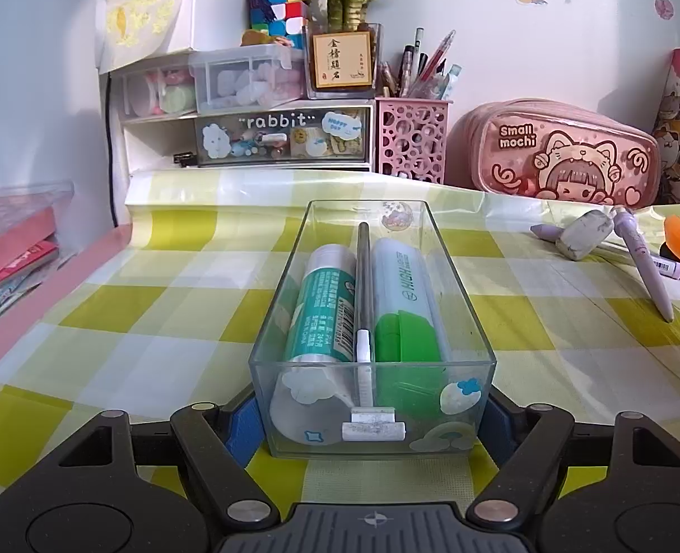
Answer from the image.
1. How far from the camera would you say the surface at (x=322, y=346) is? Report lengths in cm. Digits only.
13.4
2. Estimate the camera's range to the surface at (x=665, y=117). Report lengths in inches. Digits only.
14.6
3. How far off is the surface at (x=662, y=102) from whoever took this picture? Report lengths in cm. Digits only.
37.5
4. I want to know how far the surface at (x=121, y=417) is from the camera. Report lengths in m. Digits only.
0.088
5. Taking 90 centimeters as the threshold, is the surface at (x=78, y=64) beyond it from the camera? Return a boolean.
false
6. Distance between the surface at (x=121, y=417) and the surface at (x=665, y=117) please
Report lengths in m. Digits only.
0.578
